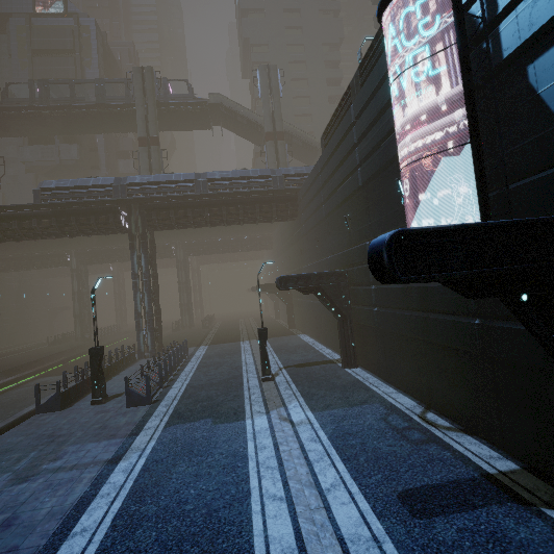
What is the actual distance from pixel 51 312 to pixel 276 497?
65.8 meters

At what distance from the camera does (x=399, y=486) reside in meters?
6.97

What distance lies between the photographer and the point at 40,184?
81.1 feet

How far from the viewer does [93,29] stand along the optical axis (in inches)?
1974

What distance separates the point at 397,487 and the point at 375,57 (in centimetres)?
1374

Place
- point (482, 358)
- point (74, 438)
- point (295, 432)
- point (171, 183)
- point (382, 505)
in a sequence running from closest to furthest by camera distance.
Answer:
point (382, 505) < point (482, 358) < point (295, 432) < point (74, 438) < point (171, 183)

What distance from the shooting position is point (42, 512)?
735 centimetres

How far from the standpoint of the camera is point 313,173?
21.4 meters

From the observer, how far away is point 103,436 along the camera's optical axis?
11.2 metres

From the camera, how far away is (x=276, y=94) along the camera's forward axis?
1500 inches

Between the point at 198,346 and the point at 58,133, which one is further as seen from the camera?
the point at 58,133

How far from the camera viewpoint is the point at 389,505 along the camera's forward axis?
643 cm

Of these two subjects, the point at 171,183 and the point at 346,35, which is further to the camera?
the point at 346,35

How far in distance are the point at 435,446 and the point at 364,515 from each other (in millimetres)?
3241

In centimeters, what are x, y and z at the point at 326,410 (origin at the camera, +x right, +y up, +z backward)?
(170, -456, -1150)

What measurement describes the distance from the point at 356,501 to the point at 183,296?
144 feet

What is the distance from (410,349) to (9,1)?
2974 inches

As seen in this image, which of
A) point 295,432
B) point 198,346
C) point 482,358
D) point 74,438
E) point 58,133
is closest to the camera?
point 482,358

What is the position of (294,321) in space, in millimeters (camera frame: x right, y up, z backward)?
(1784, -4492, -34374)

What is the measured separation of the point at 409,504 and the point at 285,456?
3.21 meters

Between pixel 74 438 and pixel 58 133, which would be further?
pixel 58 133

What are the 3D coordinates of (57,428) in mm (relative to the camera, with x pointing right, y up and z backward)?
(-8088, -5572, -12451)

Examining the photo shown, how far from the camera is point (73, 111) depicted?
37581 millimetres
